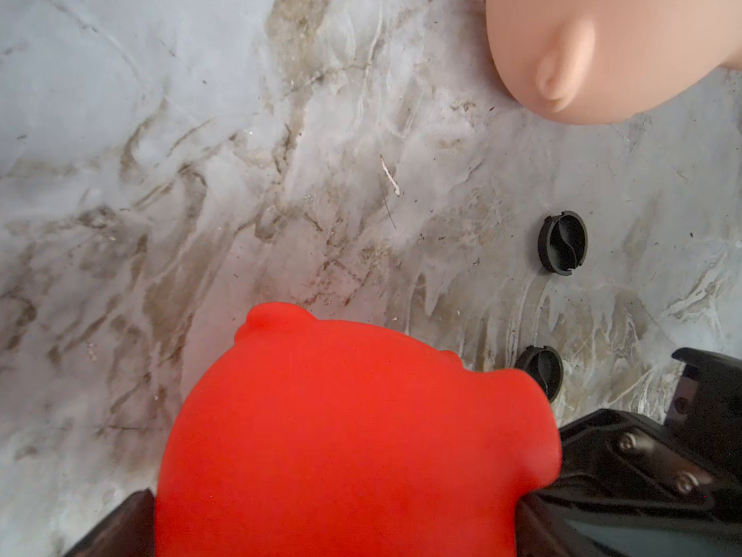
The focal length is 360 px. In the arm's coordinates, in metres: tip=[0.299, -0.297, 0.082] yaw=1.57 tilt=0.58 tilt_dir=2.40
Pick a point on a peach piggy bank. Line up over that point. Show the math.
Peach piggy bank: pixel (603, 42)
Going straight down, the gripper lands at: (334, 507)
Error right in the image ≈ 0.107 m
Error up in the image ≈ 0.137 m
Image right, in the arm's axes = (cos(yaw), sin(yaw)) = (cos(1.57), sin(1.57)) = (0.001, 1.000)
Image up, in the arm's axes = (-sin(yaw), cos(yaw)) = (-1.000, 0.001)
Move = error right × image right + error up × image up = 0.107 × (0.001, 1.000) + 0.137 × (-1.000, 0.001) = (-0.137, 0.107) m
New position = tip + move = (0.299, -0.297) + (-0.137, 0.107) = (0.162, -0.190) m
Distance to move = √((-0.137)² + 0.107²) = 0.174 m
Lined up already (within 0.02 m)? 0.174 ≥ 0.02, so no
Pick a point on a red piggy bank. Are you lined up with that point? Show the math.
Red piggy bank: pixel (352, 461)
Going straight down, the gripper lands at: (334, 507)
Error right in the image ≈ -0.003 m
Error up in the image ≈ 0.020 m
Image right, in the arm's axes = (cos(yaw), sin(yaw)) = (cos(1.57), sin(1.57)) = (0.001, 1.000)
Image up, in the arm's axes = (-sin(yaw), cos(yaw)) = (-1.000, 0.001)
Move = error right × image right + error up × image up = -0.003 × (0.001, 1.000) + 0.020 × (-1.000, 0.001) = (-0.020, -0.003) m
New position = tip + move = (0.299, -0.297) + (-0.020, -0.003) = (0.279, -0.300) m
Distance to move = √((-0.020)² + (-0.003)²) = 0.02022 m
Lined up (within 0.02 m)? 0.02022 ≥ 0.02, so no
